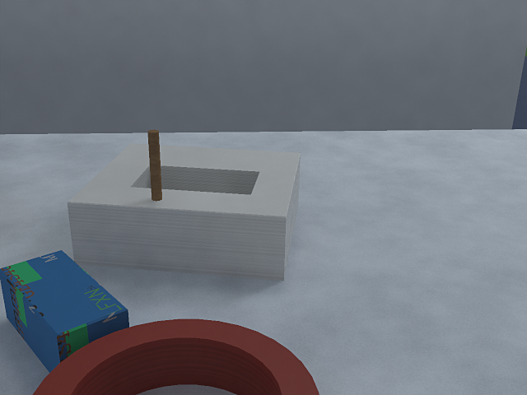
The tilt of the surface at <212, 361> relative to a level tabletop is 90°.
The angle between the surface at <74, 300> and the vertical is 90°.
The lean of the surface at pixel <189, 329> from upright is 90°.
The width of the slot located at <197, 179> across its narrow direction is 3.8 centimetres.
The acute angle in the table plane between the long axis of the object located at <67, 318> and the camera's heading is 40°.
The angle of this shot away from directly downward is 67°.
